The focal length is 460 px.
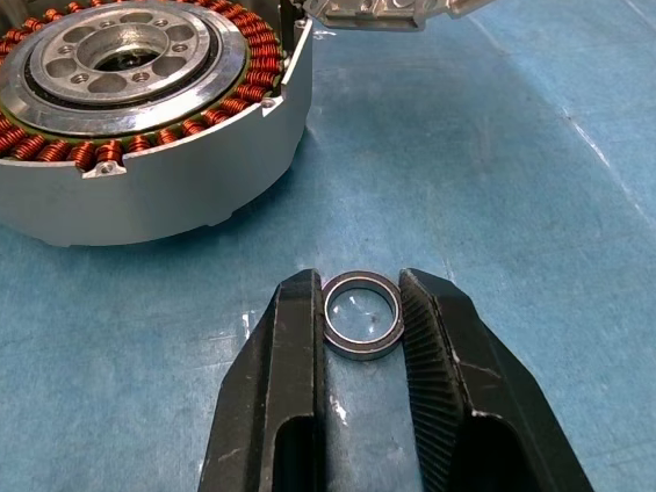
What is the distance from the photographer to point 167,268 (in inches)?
4.31

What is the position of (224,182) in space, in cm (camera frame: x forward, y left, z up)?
(9.8, 2.2, 1.3)

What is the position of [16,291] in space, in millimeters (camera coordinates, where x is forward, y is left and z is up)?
(103, 71, -11)

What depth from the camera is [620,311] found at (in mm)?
111

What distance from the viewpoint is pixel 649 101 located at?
16.2 cm

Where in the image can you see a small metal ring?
(361,313)

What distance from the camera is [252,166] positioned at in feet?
0.329

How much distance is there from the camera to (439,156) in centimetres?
13.8

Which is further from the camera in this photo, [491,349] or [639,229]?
[639,229]

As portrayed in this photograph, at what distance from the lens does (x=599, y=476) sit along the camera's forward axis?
0.090 meters

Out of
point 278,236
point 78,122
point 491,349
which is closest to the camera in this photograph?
point 491,349

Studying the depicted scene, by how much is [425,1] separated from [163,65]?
0.202 feet

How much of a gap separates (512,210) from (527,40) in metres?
0.091

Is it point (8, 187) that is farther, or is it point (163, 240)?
point (163, 240)

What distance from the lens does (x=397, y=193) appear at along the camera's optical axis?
128 millimetres

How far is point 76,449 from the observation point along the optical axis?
0.280 ft

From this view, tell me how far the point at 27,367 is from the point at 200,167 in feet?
0.180

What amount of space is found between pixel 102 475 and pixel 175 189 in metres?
0.055
